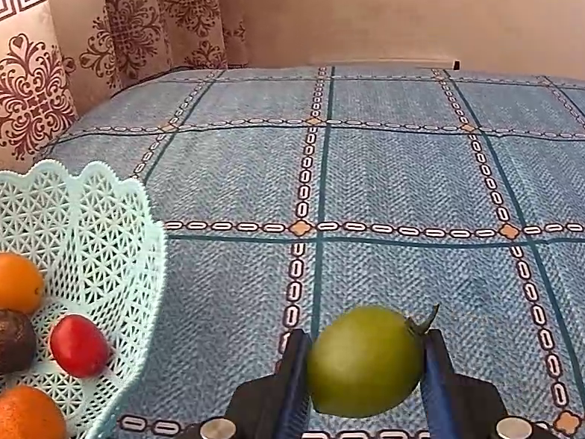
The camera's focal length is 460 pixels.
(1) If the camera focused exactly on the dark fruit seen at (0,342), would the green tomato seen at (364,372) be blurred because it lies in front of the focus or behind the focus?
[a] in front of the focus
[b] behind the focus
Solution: [a] in front of the focus
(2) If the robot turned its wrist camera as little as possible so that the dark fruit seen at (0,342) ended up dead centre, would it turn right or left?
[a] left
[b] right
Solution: [a] left
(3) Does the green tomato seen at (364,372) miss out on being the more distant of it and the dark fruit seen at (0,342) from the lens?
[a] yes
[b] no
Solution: [a] yes
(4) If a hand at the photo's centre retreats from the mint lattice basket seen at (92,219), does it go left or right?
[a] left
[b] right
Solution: [b] right
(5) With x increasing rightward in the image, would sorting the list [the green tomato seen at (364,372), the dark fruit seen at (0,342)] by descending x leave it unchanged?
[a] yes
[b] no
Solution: [a] yes
